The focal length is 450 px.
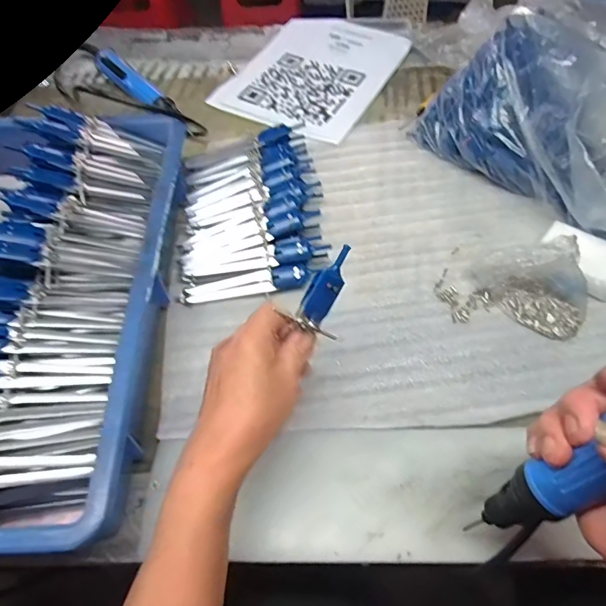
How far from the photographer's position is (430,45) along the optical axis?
2.260 feet

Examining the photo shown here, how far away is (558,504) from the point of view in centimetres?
23.8

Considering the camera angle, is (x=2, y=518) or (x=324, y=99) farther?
(x=324, y=99)

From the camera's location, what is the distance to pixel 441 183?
21.34 inches

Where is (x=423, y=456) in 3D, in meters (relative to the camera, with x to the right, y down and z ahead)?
(0.093, 0.119, 0.347)

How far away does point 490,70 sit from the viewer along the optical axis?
0.503 metres

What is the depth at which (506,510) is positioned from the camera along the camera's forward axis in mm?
269

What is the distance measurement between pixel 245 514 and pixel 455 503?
155 mm

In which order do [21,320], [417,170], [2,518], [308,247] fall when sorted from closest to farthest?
1. [2,518]
2. [21,320]
3. [308,247]
4. [417,170]

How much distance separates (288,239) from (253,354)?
202mm

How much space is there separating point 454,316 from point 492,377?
0.069 metres

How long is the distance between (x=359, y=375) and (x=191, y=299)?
0.596ft

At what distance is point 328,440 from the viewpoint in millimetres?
359

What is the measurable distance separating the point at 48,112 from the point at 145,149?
0.100 metres

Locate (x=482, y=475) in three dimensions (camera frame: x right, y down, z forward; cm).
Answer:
(13.7, 13.2, 34.1)

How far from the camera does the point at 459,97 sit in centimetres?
53.1

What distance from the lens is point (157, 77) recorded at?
69.4 centimetres

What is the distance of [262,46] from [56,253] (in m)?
0.533

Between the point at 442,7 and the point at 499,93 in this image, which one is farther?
the point at 442,7

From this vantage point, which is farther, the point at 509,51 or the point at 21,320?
the point at 509,51

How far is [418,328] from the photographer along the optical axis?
0.422 meters

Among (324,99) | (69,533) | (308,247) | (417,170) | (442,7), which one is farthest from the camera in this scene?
(442,7)

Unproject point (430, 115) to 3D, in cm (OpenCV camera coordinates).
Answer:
(16.0, -23.5, 56.1)
